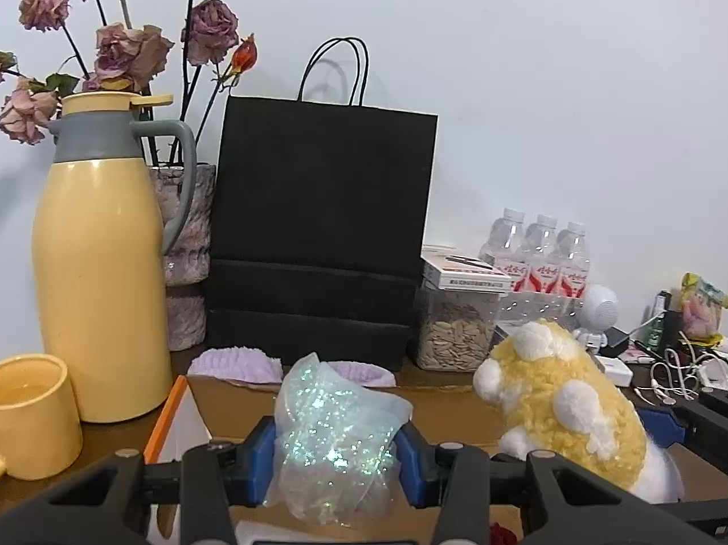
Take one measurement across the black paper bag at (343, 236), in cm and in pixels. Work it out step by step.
Actual size ≈ 25.3 cm
Endpoints: (211, 222), (421, 245)
Size in pixels = sqrt((421 - 211)^2 + (245 - 222)^2) = 211 px
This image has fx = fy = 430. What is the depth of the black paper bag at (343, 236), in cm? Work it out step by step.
Distance = focal length * actual size / size in pixels = 430 * 25.3 / 211 = 51.6 cm
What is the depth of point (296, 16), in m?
0.479
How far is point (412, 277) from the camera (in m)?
0.511
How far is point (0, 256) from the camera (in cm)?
56.2
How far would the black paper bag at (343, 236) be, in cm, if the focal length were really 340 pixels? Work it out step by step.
Distance = focal length * actual size / size in pixels = 340 * 25.3 / 211 = 40.8 cm
